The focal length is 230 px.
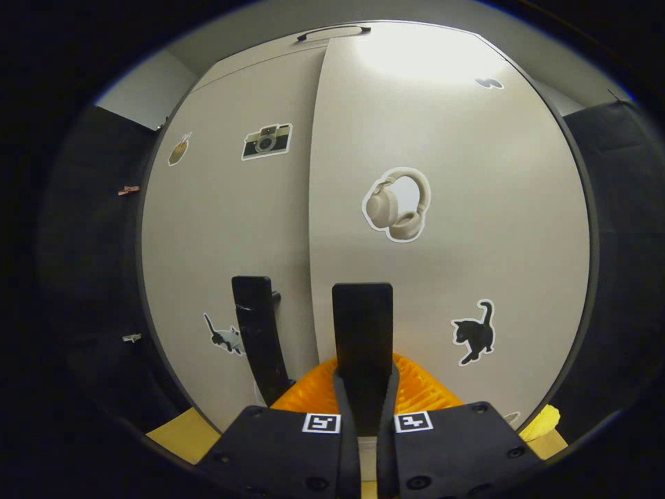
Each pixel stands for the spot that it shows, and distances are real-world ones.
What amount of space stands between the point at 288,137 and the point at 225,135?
0.279 feet

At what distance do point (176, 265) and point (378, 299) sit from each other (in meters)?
0.220

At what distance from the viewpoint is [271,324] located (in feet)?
0.451

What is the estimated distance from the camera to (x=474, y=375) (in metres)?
0.126

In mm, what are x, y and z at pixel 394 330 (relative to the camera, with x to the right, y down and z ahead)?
(42, 65, 142)

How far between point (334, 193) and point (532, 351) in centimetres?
22.4

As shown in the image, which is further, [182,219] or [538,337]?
[182,219]

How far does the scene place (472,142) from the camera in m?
0.127

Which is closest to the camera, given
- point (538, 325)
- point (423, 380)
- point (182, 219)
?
point (423, 380)

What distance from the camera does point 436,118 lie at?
5.26 inches

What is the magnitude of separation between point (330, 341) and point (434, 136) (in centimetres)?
19.1

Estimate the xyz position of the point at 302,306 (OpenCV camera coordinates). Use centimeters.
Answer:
(-2.3, 4.8, 16.1)

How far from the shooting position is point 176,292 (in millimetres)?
206

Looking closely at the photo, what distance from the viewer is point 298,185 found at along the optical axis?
0.168m

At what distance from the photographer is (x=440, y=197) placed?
0.445 ft

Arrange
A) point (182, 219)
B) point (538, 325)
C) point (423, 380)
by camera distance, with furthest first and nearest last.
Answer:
point (182, 219)
point (538, 325)
point (423, 380)

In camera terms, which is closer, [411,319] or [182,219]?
[411,319]

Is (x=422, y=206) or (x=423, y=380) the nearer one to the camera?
(x=423, y=380)

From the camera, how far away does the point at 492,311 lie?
12.5cm

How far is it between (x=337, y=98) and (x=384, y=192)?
11.1 cm

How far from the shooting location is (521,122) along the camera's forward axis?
11.1 cm

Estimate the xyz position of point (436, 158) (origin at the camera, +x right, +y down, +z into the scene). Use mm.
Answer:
(72, -76, 136)

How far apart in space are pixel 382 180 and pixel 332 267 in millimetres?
77
